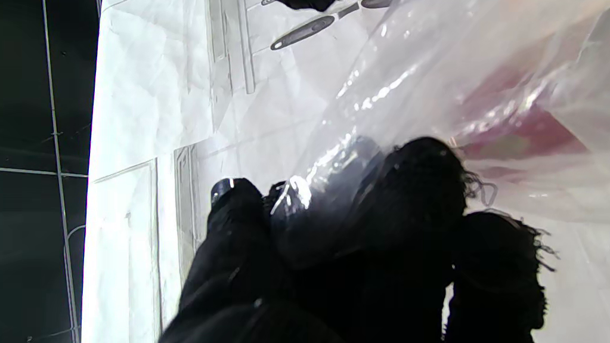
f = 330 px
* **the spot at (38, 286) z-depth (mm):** 1680
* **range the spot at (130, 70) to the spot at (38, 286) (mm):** 1507
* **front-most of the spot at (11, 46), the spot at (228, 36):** spot at (228, 36)
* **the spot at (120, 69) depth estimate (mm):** 790
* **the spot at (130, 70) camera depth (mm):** 776
